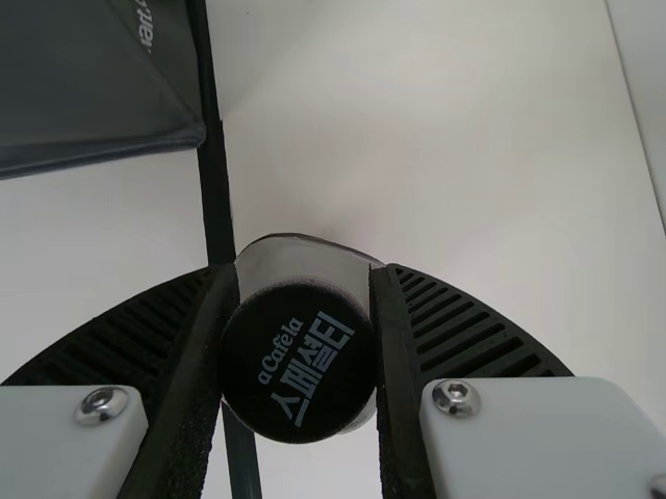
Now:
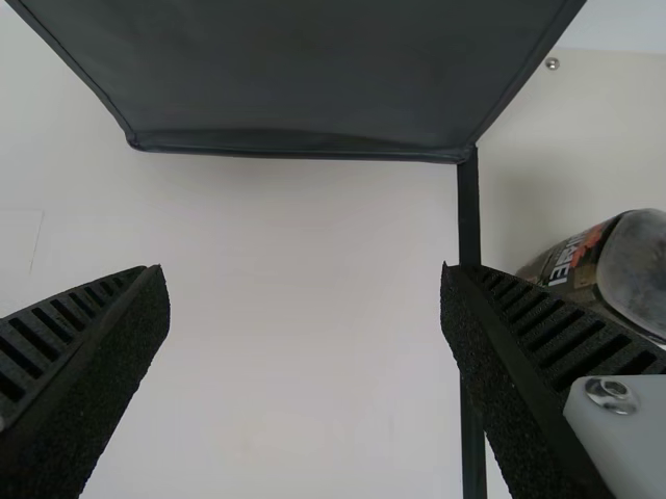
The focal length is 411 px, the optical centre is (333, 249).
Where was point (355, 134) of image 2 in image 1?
[17, 142]
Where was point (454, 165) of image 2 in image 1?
[193, 150]
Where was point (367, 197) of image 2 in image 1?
[85, 212]
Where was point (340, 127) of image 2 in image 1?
out of view
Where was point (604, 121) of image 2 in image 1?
[381, 55]
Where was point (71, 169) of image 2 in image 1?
out of view
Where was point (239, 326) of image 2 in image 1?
out of view
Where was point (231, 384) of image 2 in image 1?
out of view
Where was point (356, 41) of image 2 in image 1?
out of view
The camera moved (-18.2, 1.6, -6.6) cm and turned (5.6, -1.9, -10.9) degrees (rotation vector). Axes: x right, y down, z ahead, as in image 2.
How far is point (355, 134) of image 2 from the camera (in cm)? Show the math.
Same point in image 1: (17, 142)
Lens distortion: small
Corrected for the turn = (17, 142) rotated by (-5.6, 1.9, 10.9) degrees = (67, 132)
Shift in x = 67 - 355 = -288 px
Pixels from centre = 67 - 333 = -266 px
Depth = (focal length * move right - pixels from centre * move ahead) / shift = (411 * (-18.2) - (-266) * (-6.6)) / (-288) = (-7480.2 - 1755.6) / (-288) = -9235.8 / (-288) = 32.1 cm
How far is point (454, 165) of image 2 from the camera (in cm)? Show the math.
Same point in image 1: (193, 150)
Lens distortion: small
Corrected for the turn = (193, 150) rotated by (-5.6, 1.9, 10.9) degrees = (228, 170)
Shift in x = 228 - 454 = -226 px
Pixels from centre = 228 - 333 = -105 px
Depth = (focal length * move right - pixels from centre * move ahead) / shift = (411 * (-18.2) - (-105) * (-6.6)) / (-226) = (-7480.2 - 693) / (-226) = -8173.2 / (-226) = 36.2 cm
